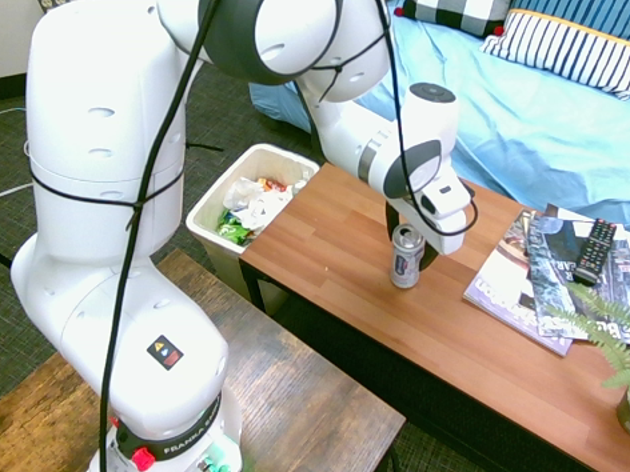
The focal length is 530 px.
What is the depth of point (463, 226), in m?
0.82
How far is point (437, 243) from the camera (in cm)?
84.3
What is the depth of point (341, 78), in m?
0.52
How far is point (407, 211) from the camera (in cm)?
89.1
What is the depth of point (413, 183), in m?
0.72
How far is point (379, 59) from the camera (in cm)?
52.1
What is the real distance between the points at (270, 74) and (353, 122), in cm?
38.7
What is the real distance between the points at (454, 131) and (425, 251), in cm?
23.8
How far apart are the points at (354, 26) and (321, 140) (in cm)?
30.3
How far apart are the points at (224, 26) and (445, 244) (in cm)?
57.6
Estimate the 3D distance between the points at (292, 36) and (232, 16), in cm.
4.0
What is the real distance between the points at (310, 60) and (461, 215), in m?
0.51
